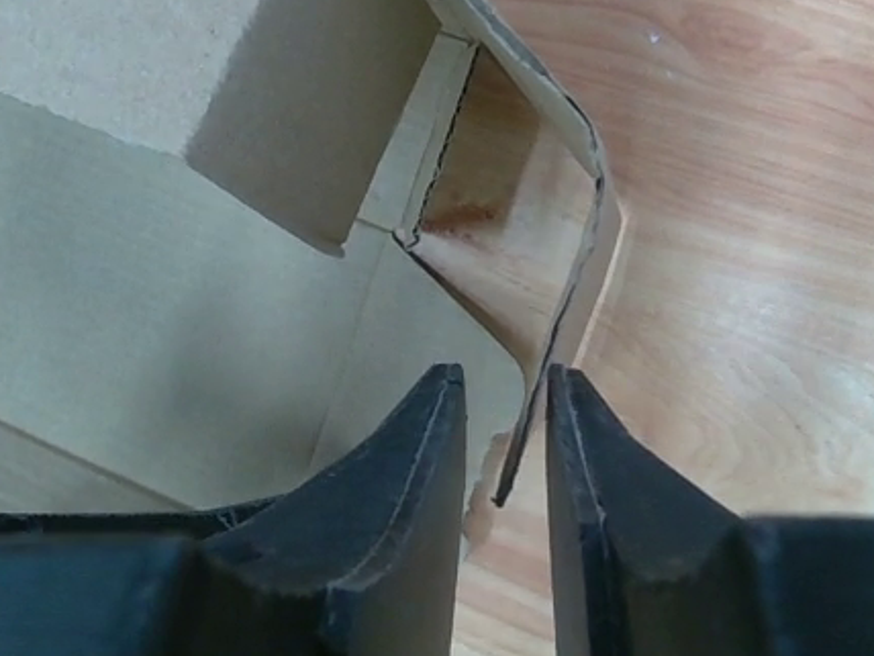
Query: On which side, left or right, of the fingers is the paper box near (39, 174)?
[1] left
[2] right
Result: [1]
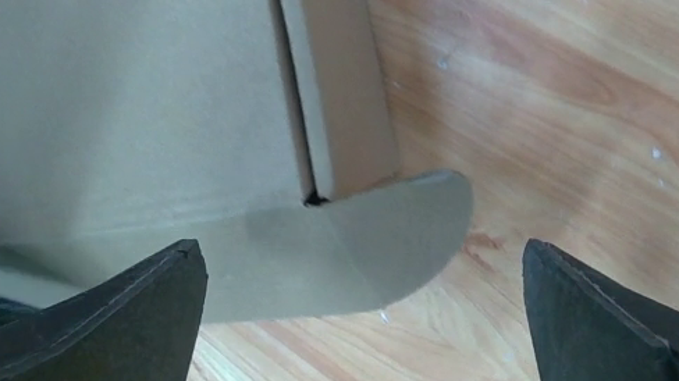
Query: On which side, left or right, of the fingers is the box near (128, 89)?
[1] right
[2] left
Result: [2]
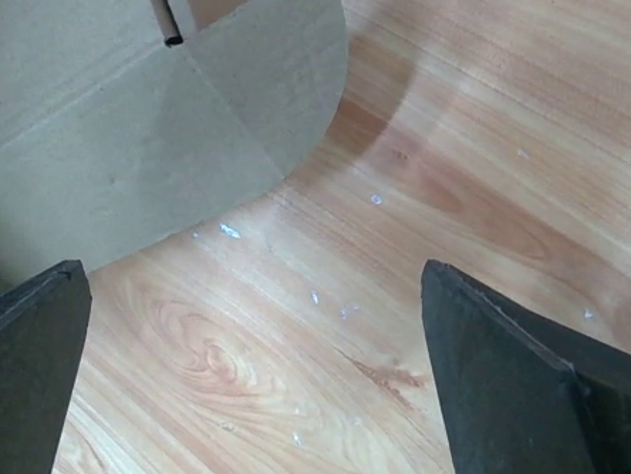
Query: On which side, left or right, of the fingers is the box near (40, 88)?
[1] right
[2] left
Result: [2]
